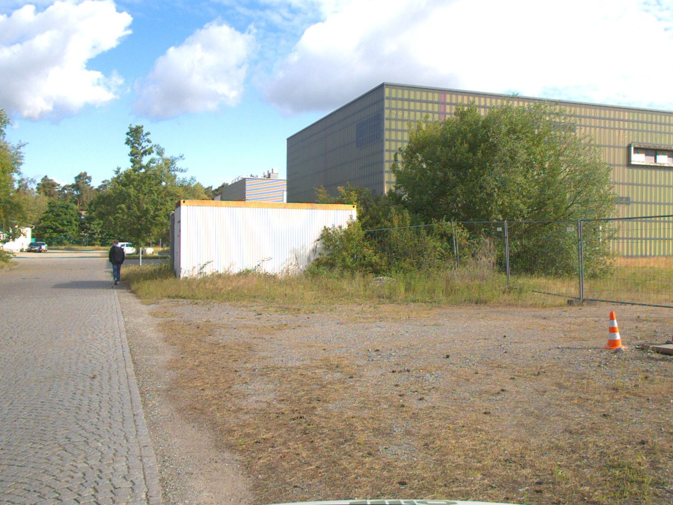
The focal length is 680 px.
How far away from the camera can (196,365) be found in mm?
8651

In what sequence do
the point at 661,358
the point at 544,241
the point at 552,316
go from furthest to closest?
the point at 544,241 → the point at 552,316 → the point at 661,358

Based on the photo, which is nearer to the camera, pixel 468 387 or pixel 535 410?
pixel 535 410

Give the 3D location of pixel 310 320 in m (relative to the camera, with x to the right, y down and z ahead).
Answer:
(-0.52, 1.27, 13.42)

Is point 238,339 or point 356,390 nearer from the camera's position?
point 356,390

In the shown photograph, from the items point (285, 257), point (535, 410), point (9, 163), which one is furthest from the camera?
point (9, 163)

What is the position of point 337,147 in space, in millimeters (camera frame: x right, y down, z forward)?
(123, -7021, 47722)

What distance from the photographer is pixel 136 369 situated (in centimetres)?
835

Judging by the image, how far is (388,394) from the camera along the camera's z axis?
6862mm

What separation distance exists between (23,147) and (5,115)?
28.0 feet

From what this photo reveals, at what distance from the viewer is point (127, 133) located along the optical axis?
75393 mm

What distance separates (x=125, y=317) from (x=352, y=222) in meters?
10.8

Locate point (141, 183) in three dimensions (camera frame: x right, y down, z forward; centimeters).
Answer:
(-2174, -739, 7711)

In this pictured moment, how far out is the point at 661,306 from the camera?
15.0 meters

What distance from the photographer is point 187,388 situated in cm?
724

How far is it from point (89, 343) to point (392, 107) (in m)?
31.6

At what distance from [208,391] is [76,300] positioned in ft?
41.9

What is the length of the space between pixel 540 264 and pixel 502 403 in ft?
59.3

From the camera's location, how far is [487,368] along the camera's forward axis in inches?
326

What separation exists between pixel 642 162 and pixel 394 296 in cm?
3419

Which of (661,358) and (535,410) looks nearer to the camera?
(535,410)

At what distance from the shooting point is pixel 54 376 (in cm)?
797

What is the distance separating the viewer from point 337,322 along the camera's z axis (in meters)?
13.1
